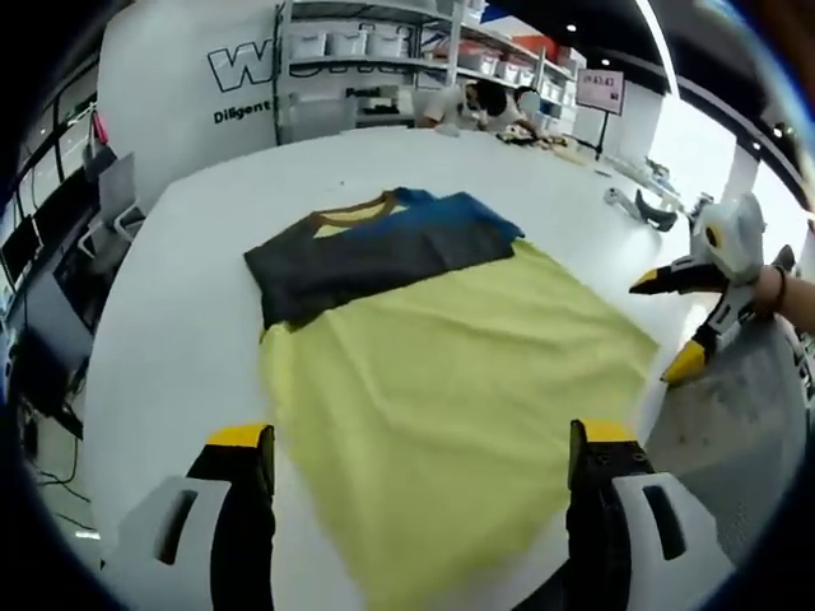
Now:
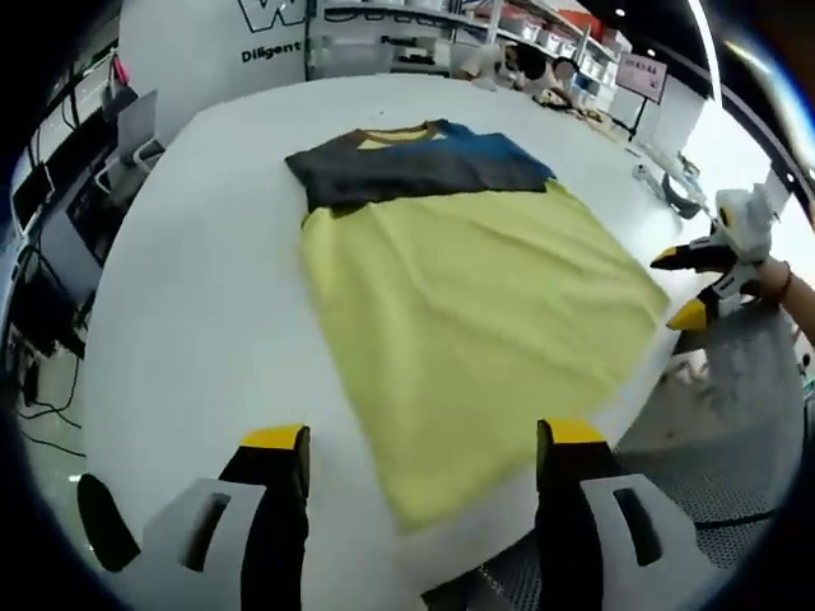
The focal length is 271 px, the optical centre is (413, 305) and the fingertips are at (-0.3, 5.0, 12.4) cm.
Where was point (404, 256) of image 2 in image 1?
[361, 369]
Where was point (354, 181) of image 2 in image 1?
[309, 285]
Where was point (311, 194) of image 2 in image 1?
[266, 305]
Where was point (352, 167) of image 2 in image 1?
[306, 266]
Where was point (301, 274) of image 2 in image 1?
[264, 396]
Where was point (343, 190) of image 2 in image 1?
[298, 298]
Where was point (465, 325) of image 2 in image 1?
[428, 439]
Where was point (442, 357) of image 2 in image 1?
[404, 475]
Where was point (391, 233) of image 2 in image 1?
[348, 344]
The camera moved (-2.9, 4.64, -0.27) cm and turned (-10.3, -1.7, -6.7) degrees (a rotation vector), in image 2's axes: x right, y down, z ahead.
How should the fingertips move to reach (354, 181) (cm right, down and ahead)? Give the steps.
In image 1: (309, 285)
Lens distortion: too large to triangulate
Depth ≈ 23.5 cm
Right of the camera ≈ -5.7 cm
Down from the camera ≈ -11.9 cm
From the fingertips = (right, down, depth) - fingertips = (-5.7, -11.9, 23.5) - (-0.3, 5.0, 12.4) = (-5.4, -16.9, 11.1) cm
Would the fingertips close on that exact spot? no
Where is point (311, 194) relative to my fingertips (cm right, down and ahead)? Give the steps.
In image 1: (266, 305)
Lens distortion: too large to triangulate
Depth ≈ 22.6 cm
Right of the camera ≈ -9.6 cm
Down from the camera ≈ -10.5 cm
From the fingertips = (right, down, depth) - fingertips = (-9.6, -10.5, 22.6) - (-0.3, 5.0, 12.4) = (-9.3, -15.5, 10.2) cm
Would the fingertips close on that exact spot? no
